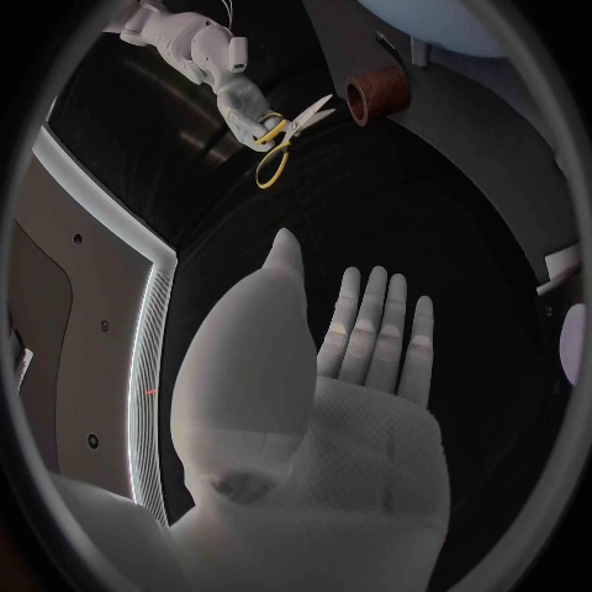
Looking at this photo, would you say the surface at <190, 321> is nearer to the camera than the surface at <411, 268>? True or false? False.
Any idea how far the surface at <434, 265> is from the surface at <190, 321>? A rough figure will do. 131 cm.
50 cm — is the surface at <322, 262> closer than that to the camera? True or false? False.
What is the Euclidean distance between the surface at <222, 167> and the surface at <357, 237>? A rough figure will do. 109 cm.
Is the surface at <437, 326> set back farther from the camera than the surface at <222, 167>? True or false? False.
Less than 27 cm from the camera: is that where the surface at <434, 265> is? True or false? False.
